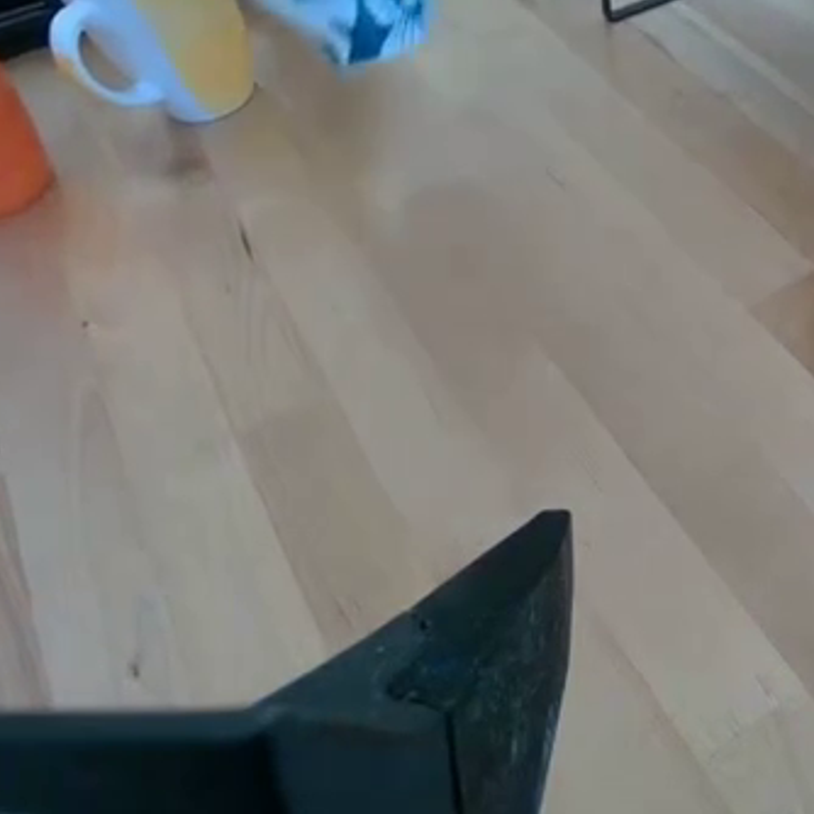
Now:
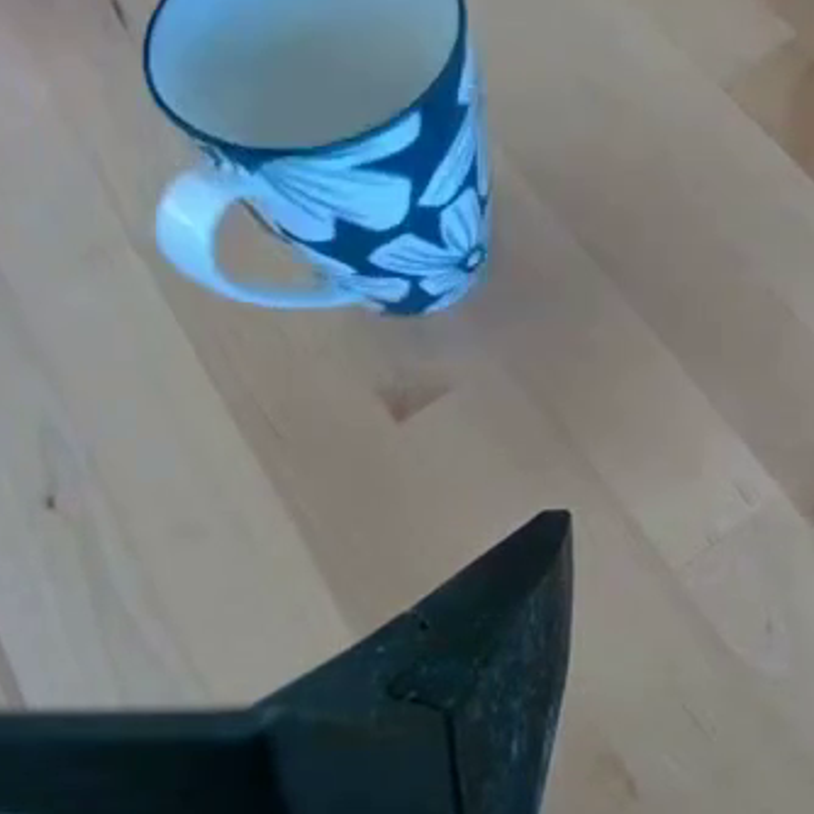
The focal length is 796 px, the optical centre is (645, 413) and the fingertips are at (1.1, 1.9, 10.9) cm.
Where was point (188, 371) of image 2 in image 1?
[268, 550]
